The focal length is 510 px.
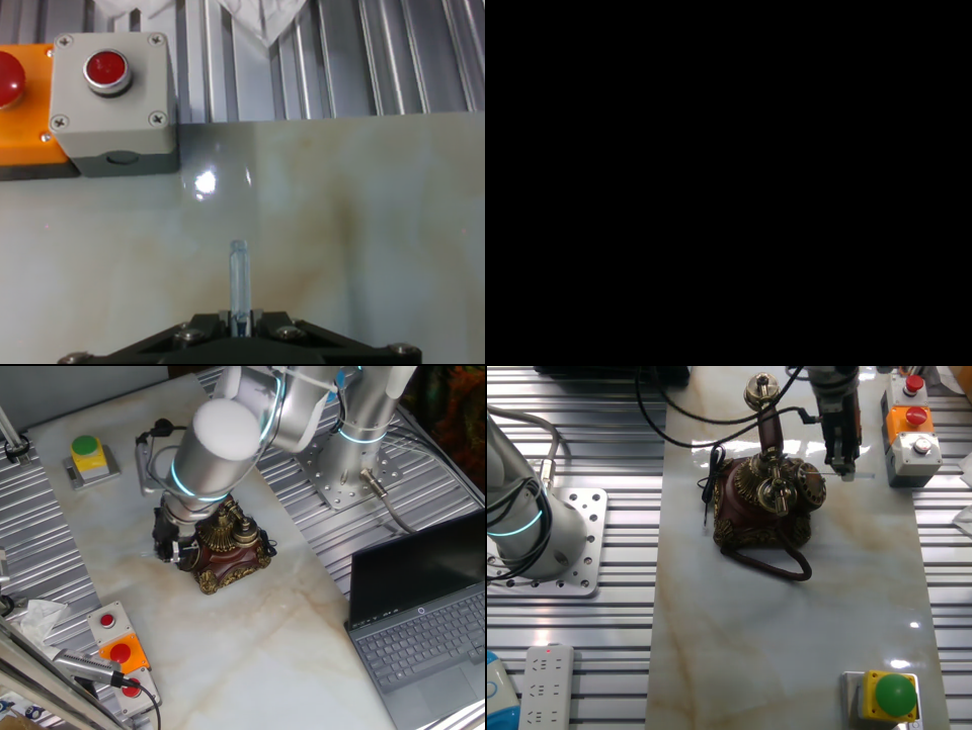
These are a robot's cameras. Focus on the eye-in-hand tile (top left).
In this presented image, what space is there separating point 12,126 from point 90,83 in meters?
0.06

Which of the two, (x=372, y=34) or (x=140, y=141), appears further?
(x=372, y=34)

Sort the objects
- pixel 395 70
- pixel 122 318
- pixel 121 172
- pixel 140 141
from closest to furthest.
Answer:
1. pixel 140 141
2. pixel 122 318
3. pixel 121 172
4. pixel 395 70

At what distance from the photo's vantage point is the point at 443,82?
43.7 cm

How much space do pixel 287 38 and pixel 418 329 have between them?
10.27 inches

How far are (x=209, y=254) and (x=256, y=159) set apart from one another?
3.35 inches

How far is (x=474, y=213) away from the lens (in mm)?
398

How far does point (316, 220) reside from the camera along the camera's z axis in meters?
0.39

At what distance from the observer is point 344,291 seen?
37.4 centimetres

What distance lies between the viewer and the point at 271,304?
0.37 m

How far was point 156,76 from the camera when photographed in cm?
33.3

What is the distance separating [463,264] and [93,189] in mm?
287

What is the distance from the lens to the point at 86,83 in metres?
0.32

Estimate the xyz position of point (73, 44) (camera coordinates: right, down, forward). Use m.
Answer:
(-0.112, -0.091, 0.338)

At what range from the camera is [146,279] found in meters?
0.37

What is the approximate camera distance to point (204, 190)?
0.40 metres

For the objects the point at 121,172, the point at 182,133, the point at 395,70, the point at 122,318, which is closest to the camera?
the point at 122,318

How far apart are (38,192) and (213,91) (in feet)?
0.52

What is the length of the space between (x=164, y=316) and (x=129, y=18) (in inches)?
10.08

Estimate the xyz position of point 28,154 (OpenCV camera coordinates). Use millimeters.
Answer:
(-144, -19, 345)

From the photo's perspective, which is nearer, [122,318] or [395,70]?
[122,318]

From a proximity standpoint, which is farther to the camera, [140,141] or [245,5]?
[245,5]

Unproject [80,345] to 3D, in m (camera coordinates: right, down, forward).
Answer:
(-0.112, 0.113, 0.355)
